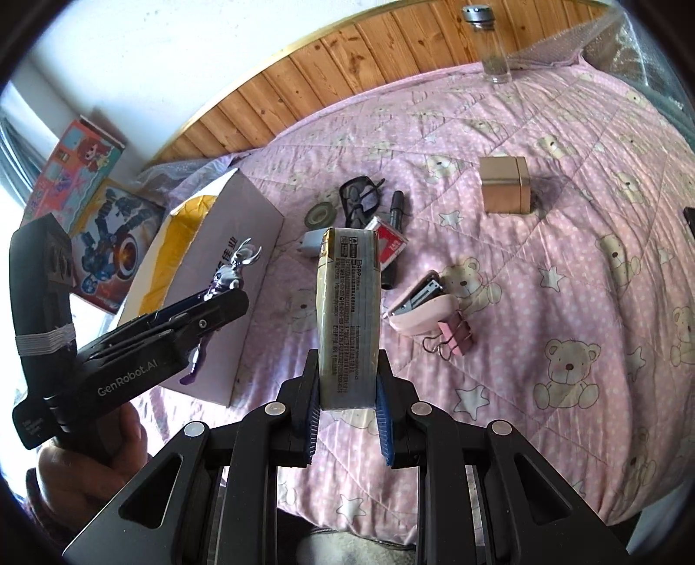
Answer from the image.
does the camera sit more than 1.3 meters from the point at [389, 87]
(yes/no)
No
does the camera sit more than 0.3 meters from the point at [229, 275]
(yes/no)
No
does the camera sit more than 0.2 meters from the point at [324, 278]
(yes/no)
No
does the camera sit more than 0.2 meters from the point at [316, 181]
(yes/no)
Yes
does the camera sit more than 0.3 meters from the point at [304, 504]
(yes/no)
No
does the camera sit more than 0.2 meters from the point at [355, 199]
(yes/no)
Yes
